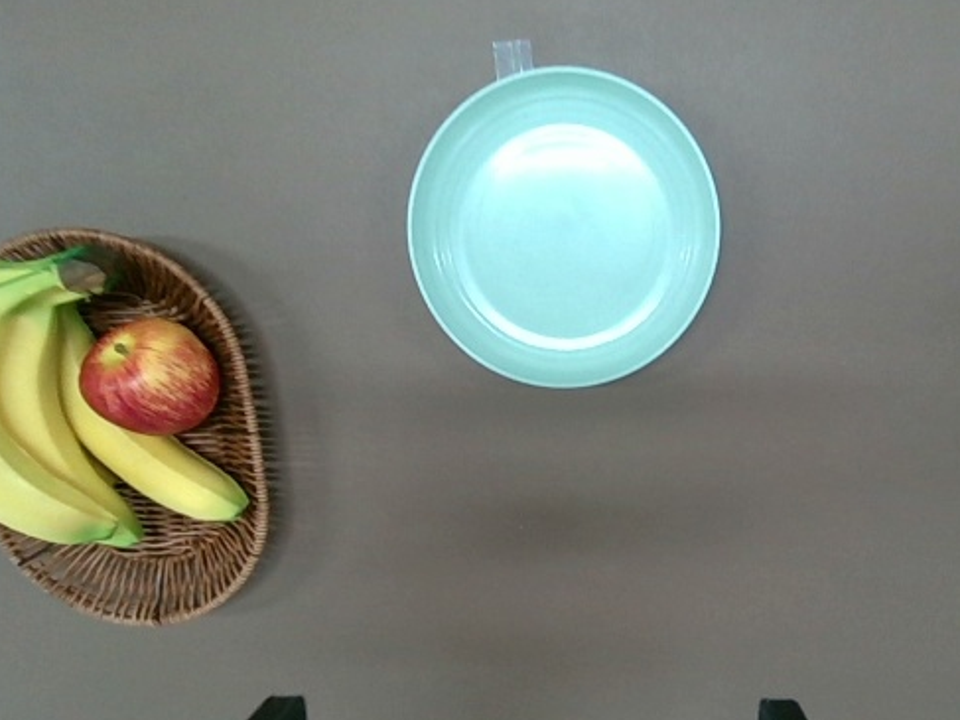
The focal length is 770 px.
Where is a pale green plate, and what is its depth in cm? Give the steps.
Pixel: (564, 223)
Opposite edges: (416, 168), (711, 286)
Apparent size = sqrt((711 - 416)**2 + (286 - 168)**2) = 318 px
Actual size ~ 20.0 cm
Distance from the camera = focal length * actual size / apparent size = 770 * 20.0 / 318 = 48.4 cm
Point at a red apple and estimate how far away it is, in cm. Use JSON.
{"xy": [150, 373], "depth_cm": 46.7}
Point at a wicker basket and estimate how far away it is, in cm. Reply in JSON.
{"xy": [184, 576], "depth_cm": 55.9}
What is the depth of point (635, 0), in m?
0.470
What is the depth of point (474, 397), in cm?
53.6
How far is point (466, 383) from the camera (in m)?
0.533
